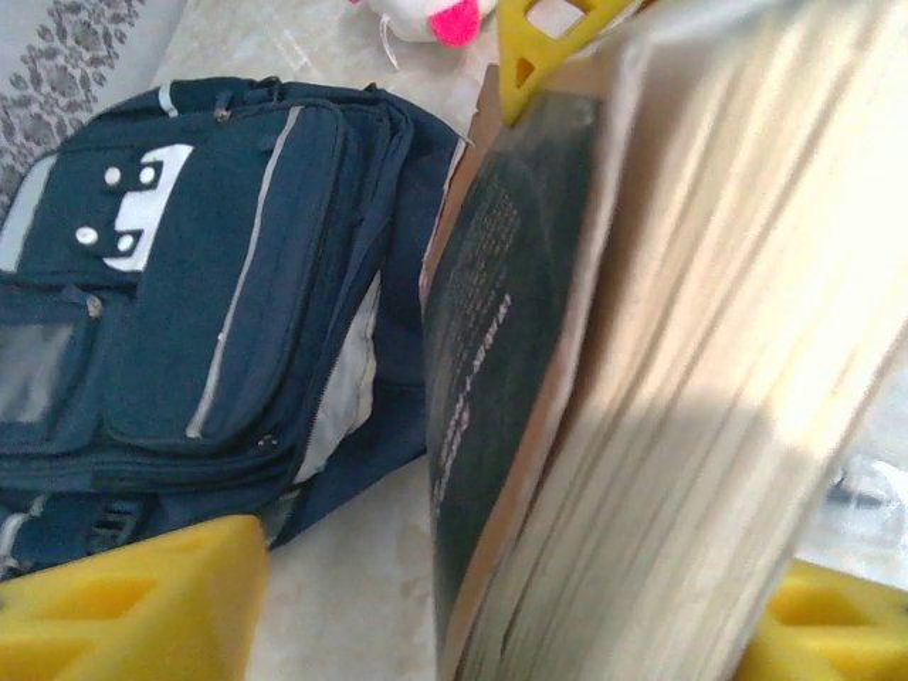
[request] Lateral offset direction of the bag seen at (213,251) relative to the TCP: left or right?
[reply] Left
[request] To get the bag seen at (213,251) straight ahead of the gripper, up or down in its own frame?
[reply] Down
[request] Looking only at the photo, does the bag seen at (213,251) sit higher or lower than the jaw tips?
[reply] Higher
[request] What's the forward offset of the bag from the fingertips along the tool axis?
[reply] Around 28.5 centimetres
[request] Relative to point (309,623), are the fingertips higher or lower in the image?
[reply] Higher
